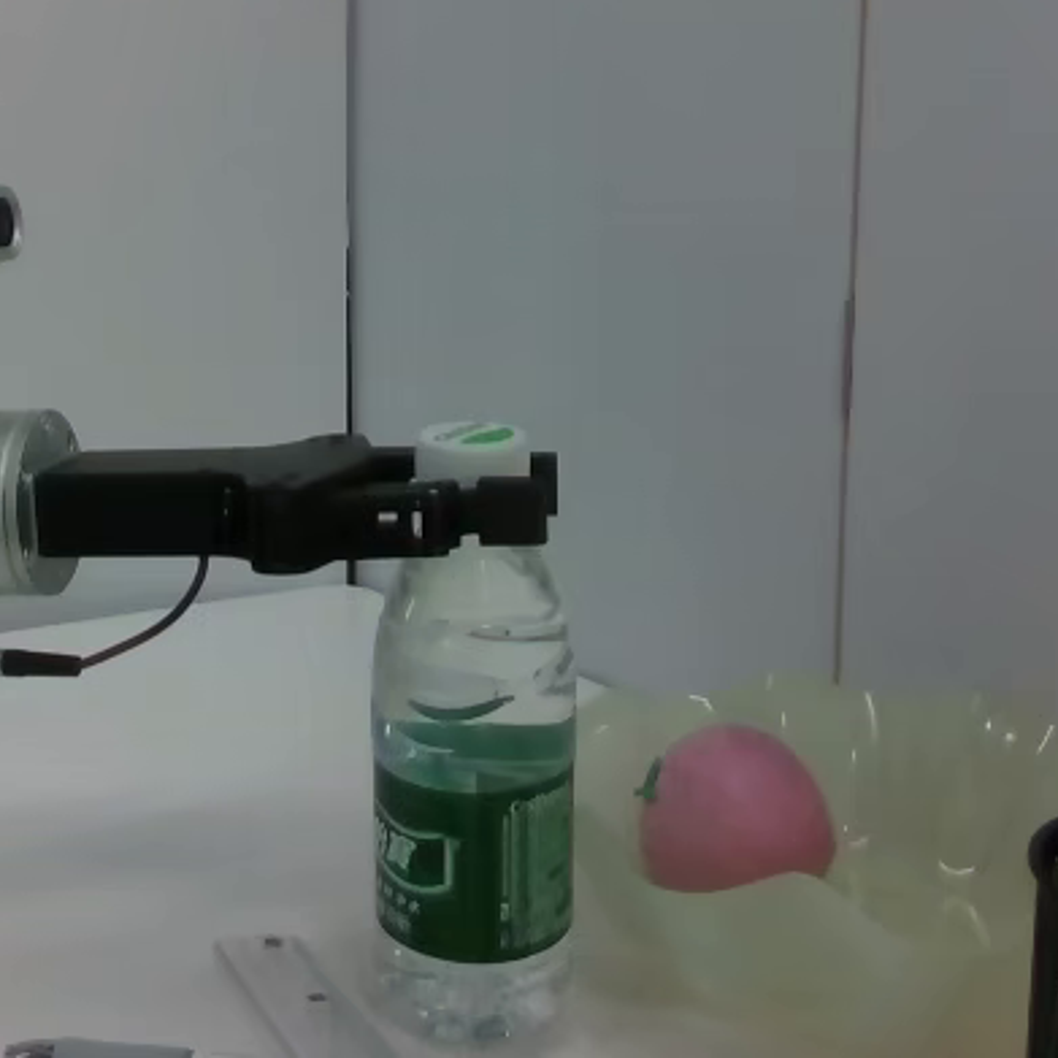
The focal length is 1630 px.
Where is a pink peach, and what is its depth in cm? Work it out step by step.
Pixel: (740, 810)
Edge pixels: (638, 819), (820, 792)
Span in the image = sqrt((820 - 638)^2 + (819 - 792)^2) = 184 px
Actual span ≈ 6.2 cm
Depth = focal length * actual span / span in the image = 1630 * 6.2 / 184 = 54.9 cm
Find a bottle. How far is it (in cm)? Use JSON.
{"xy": [472, 840], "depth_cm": 46.9}
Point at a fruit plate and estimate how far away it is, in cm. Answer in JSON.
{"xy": [924, 899], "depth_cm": 58.3}
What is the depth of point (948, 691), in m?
0.64
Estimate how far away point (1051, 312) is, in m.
0.58
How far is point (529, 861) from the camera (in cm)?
47.1
